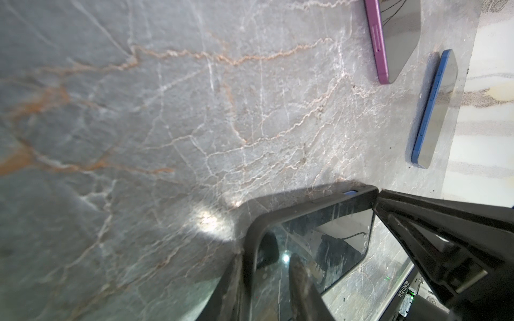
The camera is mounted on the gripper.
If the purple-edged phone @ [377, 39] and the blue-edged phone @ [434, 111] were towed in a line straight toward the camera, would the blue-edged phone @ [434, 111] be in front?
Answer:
no
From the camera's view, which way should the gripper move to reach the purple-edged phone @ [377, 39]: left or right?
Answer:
right
